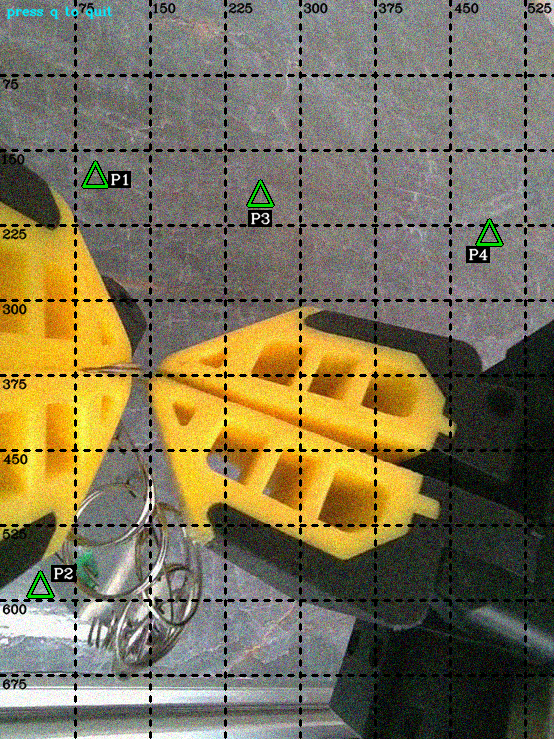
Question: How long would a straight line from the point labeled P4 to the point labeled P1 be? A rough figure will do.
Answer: 35 cm

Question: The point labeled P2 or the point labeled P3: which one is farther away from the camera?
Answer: The point labeled P3

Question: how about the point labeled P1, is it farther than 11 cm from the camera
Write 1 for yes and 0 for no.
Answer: 1

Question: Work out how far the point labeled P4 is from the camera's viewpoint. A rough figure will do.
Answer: 43 cm

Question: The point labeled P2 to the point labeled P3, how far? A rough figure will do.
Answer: 25 cm

